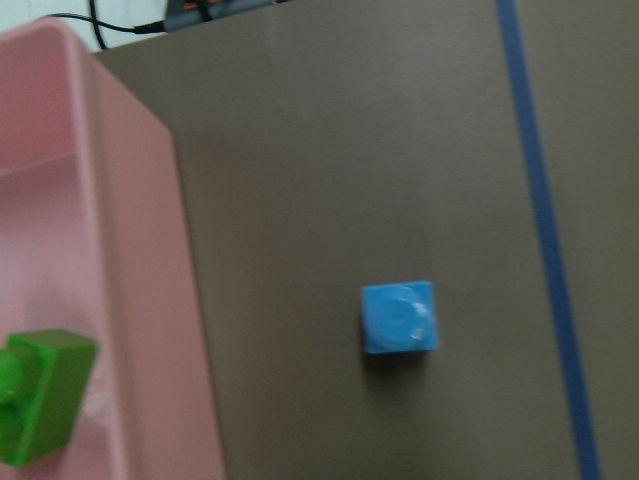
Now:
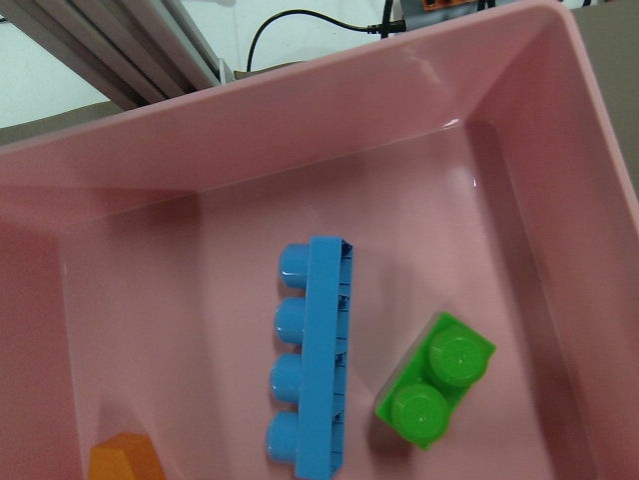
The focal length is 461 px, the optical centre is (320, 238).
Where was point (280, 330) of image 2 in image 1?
out of view
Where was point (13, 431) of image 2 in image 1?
out of view
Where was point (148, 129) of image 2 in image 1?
out of view
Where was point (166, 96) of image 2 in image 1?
out of view
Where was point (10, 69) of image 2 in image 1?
out of view
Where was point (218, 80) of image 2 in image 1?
out of view
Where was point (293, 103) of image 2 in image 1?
out of view
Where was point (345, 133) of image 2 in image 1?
[6, 147]
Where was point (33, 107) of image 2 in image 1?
out of view
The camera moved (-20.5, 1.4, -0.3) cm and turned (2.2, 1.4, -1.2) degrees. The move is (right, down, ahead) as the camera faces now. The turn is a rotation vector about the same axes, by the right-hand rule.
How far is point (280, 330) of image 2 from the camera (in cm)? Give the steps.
Match in image 1: out of view, so can't triangulate
Depth ≈ 26.3 cm
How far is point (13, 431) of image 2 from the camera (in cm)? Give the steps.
Match in image 1: out of view, so can't triangulate
Depth ≈ 25.3 cm
